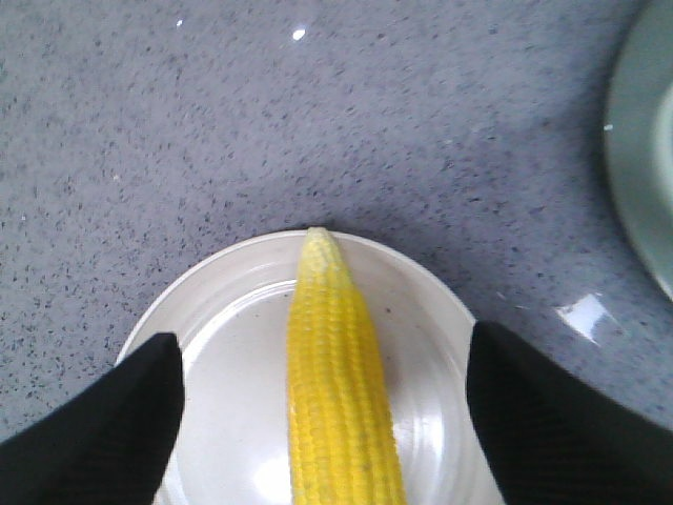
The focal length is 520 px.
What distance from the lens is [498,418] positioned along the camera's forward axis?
10.5 cm

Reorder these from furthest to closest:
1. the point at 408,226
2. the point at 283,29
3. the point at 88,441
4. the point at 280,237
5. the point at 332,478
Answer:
the point at 283,29 > the point at 408,226 > the point at 280,237 > the point at 332,478 > the point at 88,441

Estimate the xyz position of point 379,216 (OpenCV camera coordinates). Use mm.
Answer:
(31, -8, 288)

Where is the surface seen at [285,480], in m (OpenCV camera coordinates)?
(-0.019, 0.125, 0.264)

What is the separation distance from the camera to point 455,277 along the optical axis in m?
0.28

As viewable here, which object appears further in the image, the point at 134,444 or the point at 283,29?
the point at 283,29

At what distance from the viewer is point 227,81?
1.034ft

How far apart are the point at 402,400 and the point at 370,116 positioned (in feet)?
0.51

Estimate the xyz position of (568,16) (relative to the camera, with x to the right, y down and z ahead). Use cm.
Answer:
(13.9, -12.2, 29.9)

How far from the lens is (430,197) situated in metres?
0.29

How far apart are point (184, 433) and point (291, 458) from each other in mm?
71

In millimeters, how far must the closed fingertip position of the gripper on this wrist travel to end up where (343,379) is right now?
113

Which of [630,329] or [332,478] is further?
[630,329]

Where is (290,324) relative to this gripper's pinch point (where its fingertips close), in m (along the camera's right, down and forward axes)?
(-0.016, 0.014, 0.124)

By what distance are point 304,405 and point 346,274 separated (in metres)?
0.06

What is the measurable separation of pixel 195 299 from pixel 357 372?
9.4 cm

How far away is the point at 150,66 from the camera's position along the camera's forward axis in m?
0.32

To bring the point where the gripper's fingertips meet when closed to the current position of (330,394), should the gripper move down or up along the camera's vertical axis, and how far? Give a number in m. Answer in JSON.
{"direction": "down", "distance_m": 0.040}

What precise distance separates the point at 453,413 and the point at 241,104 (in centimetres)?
20.6

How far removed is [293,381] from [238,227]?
0.10 metres

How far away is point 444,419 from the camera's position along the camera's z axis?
259 millimetres

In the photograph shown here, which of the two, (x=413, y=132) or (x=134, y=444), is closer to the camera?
(x=134, y=444)

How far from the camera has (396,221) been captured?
287mm

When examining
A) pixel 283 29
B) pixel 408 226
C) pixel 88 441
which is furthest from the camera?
pixel 283 29

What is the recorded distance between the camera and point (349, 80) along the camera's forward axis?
1.007 ft

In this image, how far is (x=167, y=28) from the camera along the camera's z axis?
1.070ft

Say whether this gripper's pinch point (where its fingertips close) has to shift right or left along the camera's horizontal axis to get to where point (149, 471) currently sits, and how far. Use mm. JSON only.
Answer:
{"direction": "left", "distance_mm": 33}
